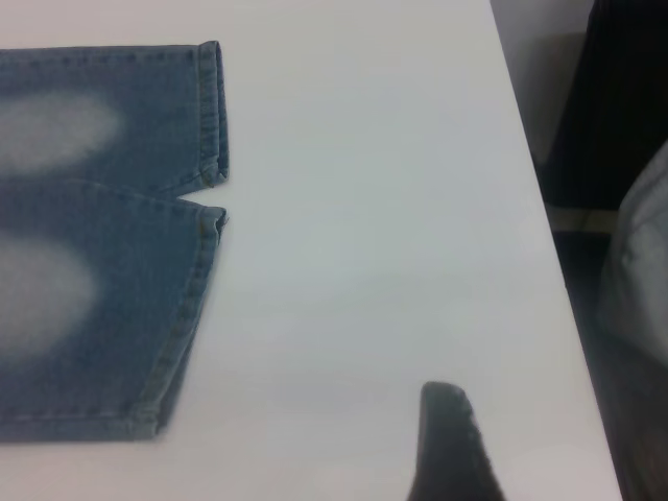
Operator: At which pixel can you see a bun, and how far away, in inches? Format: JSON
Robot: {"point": null, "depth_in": null}
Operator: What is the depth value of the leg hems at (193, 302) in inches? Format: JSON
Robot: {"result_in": 18.0}
